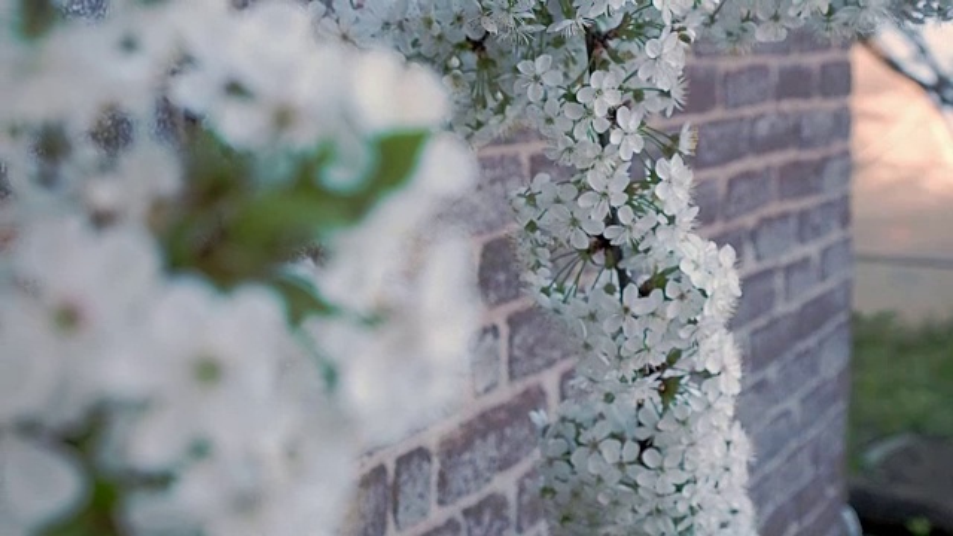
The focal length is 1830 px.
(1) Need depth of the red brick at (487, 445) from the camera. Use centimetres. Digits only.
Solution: 157
